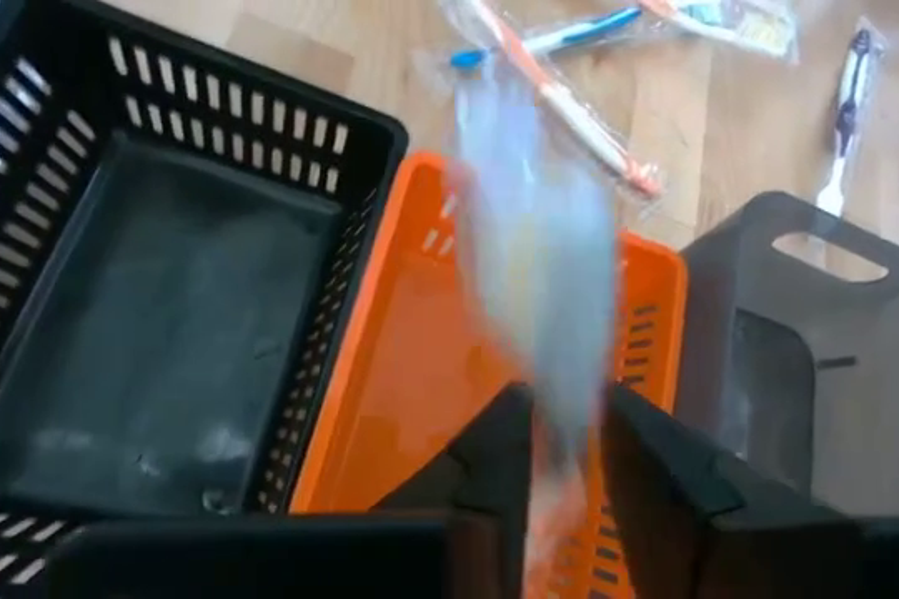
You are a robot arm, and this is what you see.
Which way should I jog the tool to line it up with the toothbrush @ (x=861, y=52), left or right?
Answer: right
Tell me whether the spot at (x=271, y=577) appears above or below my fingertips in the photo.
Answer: below
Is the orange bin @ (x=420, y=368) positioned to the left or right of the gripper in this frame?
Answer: left
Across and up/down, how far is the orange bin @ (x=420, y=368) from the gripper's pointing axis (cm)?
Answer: left by 4.7 cm and down by 4.2 cm
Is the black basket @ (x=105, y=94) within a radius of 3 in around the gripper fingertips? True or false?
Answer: false
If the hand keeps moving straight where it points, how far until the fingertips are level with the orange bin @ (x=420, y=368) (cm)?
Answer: 9.7 cm
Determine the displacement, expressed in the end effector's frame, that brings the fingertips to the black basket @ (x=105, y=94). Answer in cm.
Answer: left by 14.4 cm, up by 6.1 cm and forward by 9.2 cm
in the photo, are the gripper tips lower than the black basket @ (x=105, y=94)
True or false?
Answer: true
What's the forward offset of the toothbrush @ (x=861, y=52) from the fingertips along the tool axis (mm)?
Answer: 308 mm
